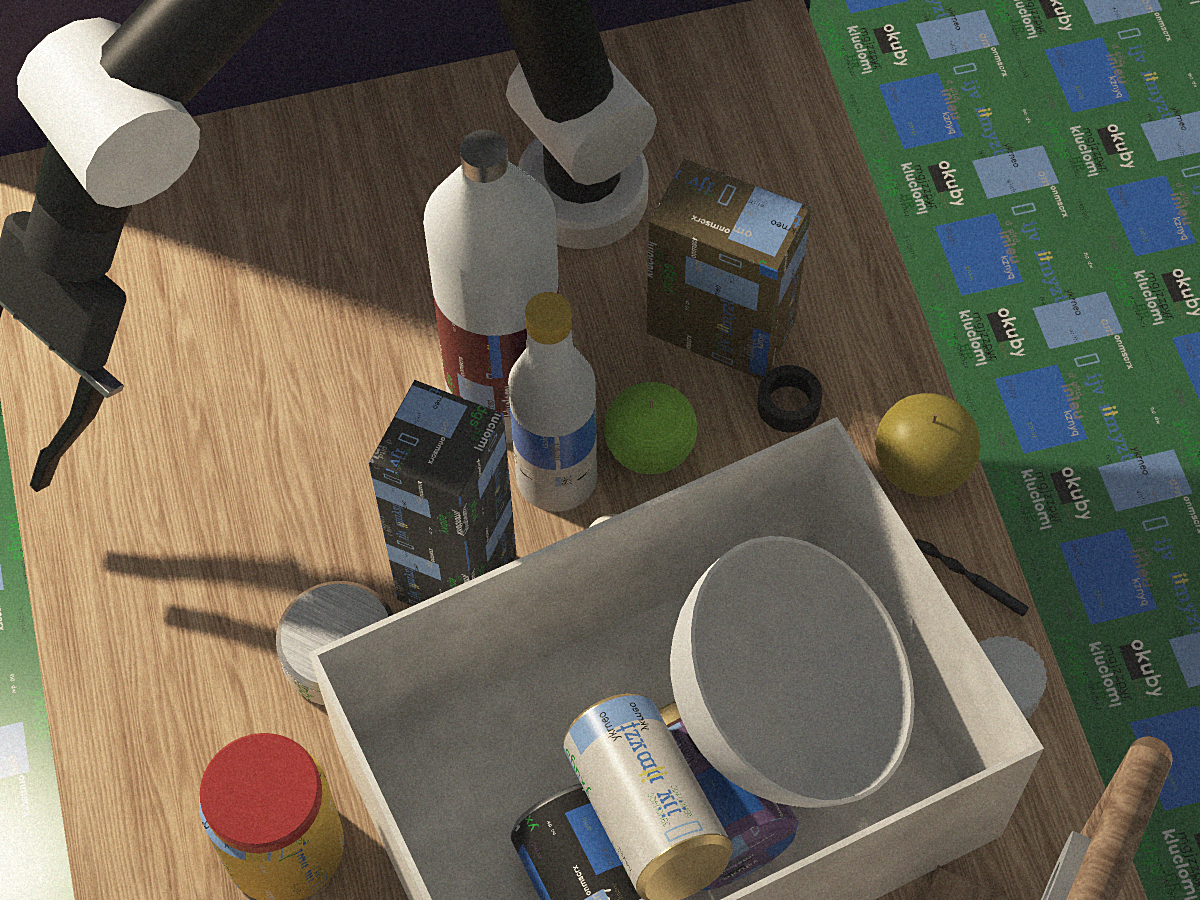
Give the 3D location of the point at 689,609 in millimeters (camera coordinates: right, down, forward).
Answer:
(56, 100, 1384)

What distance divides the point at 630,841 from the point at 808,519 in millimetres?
321

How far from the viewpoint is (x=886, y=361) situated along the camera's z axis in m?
1.69

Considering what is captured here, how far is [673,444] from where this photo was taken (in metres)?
1.60

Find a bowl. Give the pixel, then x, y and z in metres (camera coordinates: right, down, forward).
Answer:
(792, 675), at (0.130, 0.152, 1.491)

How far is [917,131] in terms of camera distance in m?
2.83

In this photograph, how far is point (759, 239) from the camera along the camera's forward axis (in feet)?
5.11

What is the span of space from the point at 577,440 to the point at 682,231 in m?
0.17

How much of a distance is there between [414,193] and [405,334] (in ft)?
0.43

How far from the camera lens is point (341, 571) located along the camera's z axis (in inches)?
63.25

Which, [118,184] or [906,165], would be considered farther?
[906,165]

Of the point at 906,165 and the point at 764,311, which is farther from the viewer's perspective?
the point at 906,165

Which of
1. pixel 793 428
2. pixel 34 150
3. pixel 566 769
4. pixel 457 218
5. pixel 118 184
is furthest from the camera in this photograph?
pixel 34 150

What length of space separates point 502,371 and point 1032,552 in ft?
3.77

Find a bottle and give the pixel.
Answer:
(487, 267)

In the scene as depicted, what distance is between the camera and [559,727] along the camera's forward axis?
1.55m

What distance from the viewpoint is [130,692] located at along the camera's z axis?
156.3 centimetres

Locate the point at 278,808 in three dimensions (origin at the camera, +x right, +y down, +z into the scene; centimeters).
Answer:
(-20.3, 22.7, 140.0)

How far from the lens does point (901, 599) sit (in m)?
1.49
